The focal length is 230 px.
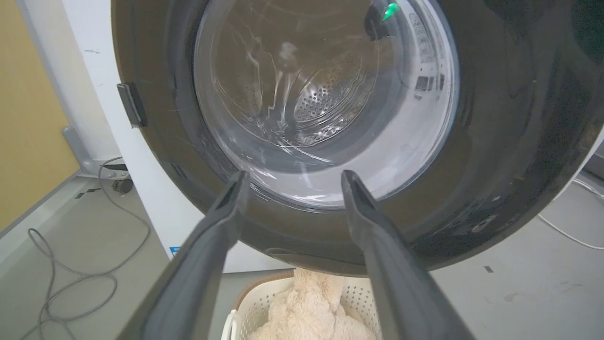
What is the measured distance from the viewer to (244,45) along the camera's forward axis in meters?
0.32

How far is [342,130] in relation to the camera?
0.41 metres

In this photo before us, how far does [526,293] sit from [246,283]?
0.71 meters

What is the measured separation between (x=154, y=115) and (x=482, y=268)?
836mm

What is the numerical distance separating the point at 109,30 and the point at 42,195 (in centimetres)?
82.6

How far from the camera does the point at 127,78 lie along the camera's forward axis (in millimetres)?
284

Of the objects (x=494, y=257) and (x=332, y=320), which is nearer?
(x=332, y=320)

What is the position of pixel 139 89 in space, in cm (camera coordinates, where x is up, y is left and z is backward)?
(9.7, 20.5, -29.3)

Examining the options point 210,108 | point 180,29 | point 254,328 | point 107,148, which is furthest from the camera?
point 107,148

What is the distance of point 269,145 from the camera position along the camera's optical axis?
40.9cm

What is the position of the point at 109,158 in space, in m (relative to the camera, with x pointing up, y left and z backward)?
(0.025, 0.791, -0.943)

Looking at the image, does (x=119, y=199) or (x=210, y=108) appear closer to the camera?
(x=210, y=108)

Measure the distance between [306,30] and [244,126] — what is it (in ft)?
0.57

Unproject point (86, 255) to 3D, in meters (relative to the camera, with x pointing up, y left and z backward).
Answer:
(-0.266, 0.623, -0.652)

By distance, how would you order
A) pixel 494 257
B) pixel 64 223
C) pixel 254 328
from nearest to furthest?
pixel 254 328 < pixel 494 257 < pixel 64 223

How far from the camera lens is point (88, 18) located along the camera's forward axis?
269 millimetres

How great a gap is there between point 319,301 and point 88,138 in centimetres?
105.3

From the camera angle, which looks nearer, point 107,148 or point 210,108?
point 210,108

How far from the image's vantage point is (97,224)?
75.3 centimetres

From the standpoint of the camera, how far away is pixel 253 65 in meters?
0.34

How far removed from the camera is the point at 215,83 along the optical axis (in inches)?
13.27

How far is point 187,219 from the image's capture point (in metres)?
0.46

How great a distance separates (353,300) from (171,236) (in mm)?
399
